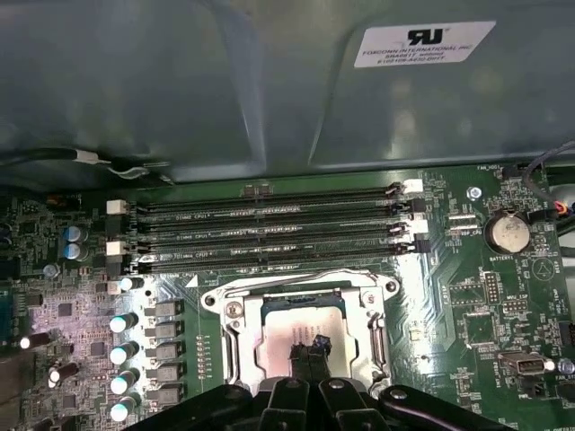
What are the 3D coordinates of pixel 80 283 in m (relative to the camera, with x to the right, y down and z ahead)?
(-0.109, 0.033, 0.186)

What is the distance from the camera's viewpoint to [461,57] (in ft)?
0.311

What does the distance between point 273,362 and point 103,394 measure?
0.290 ft

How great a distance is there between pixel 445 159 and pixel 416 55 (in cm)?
11.2

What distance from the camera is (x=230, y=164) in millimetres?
180

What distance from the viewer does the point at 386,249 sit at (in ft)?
0.619

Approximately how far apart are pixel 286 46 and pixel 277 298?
0.127 meters

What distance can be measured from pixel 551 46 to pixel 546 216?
12.2cm

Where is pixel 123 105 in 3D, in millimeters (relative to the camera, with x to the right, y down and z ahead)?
(-51, -36, 112)

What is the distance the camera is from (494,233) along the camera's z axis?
7.41 inches

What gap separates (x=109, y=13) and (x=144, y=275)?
13.9cm

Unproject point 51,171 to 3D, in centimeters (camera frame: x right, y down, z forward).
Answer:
(-10.6, -2.2, 15.8)

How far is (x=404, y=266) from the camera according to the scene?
0.625ft

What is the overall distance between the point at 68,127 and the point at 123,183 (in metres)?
0.066

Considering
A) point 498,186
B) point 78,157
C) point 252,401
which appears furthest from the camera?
point 498,186

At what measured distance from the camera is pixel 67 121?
0.120 m

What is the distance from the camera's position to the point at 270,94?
0.110 m

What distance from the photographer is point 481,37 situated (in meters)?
0.087

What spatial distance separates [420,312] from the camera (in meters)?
0.188

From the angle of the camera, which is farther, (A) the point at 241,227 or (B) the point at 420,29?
(A) the point at 241,227

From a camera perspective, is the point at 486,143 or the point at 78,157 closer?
the point at 78,157

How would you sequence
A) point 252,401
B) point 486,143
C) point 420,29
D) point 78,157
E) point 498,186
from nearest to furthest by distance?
point 420,29, point 252,401, point 78,157, point 486,143, point 498,186
